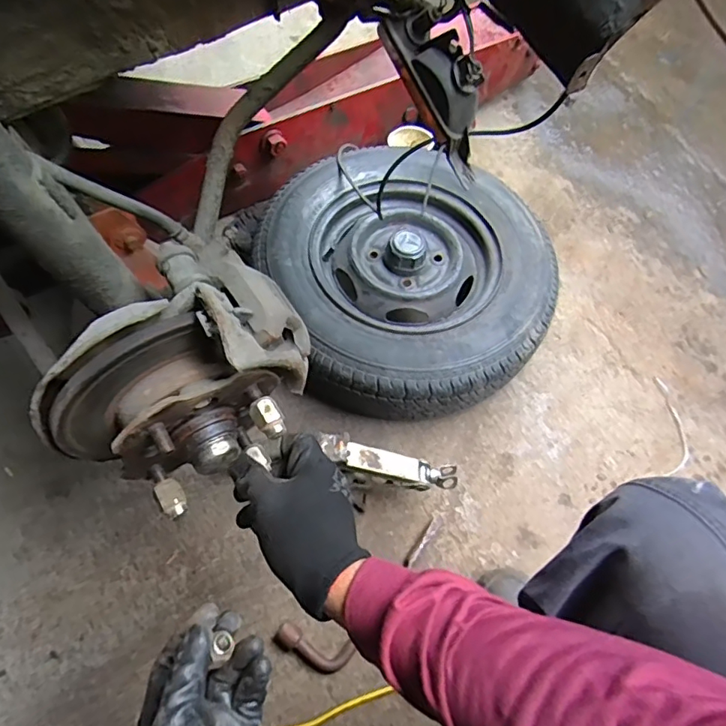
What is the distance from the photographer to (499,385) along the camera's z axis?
2.673 feet

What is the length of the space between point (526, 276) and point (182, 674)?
0.736 m

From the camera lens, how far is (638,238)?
1.134 m

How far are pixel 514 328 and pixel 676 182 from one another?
75.5cm

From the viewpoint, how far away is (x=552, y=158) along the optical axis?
1.224 metres

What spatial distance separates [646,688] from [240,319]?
0.337 meters

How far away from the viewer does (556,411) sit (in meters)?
0.922

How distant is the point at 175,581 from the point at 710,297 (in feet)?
3.766

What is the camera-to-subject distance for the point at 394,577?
0.372 m

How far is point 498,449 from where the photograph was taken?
0.881 meters

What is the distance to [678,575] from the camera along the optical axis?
315 millimetres

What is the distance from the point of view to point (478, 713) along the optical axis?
1.017 ft

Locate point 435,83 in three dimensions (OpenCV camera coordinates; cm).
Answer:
(7.7, -29.7, 54.5)

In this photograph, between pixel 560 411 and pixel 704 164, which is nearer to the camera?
pixel 560 411

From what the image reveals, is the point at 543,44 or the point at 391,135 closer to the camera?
the point at 543,44

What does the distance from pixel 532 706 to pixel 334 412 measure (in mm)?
632

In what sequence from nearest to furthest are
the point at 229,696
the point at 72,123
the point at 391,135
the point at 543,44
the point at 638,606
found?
1. the point at 638,606
2. the point at 229,696
3. the point at 543,44
4. the point at 72,123
5. the point at 391,135

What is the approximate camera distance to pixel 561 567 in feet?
1.215

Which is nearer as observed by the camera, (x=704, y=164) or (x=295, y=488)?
(x=295, y=488)

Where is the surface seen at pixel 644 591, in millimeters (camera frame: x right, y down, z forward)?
(178, 144, 324)

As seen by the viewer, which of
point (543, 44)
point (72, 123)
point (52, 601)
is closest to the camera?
point (543, 44)

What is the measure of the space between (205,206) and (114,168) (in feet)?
1.623

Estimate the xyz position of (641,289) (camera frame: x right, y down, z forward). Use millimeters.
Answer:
(580, -152, 1065)
